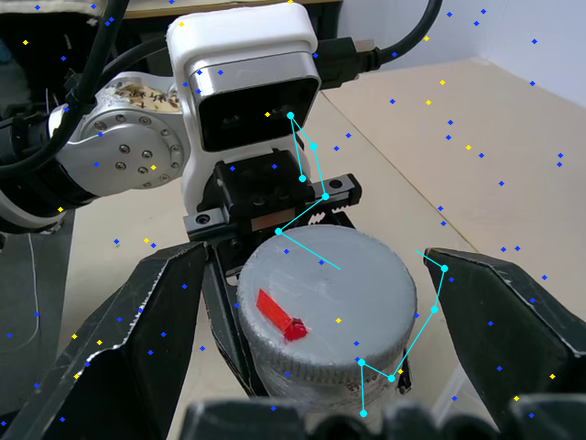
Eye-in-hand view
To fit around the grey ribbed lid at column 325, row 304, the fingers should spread 4.6 centimetres.
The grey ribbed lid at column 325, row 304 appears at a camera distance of 9.3 centimetres.
